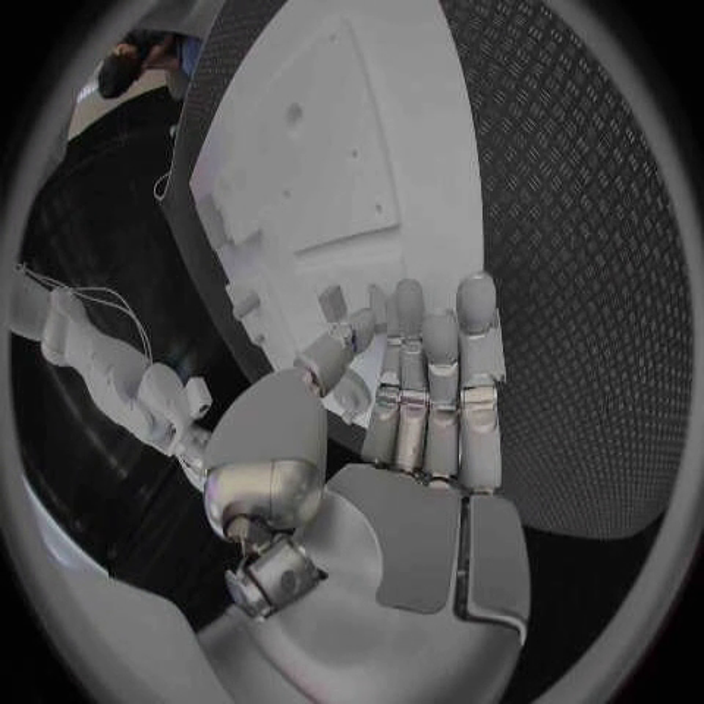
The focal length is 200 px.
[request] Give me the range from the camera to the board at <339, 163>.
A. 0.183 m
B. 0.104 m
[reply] B
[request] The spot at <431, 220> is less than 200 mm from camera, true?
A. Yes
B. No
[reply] A
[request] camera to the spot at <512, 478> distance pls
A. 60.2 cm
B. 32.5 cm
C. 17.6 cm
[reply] C
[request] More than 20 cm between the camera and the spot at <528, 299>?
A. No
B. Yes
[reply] A
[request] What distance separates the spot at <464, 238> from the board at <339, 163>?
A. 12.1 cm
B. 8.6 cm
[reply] B
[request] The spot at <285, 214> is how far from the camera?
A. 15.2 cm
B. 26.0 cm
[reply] A
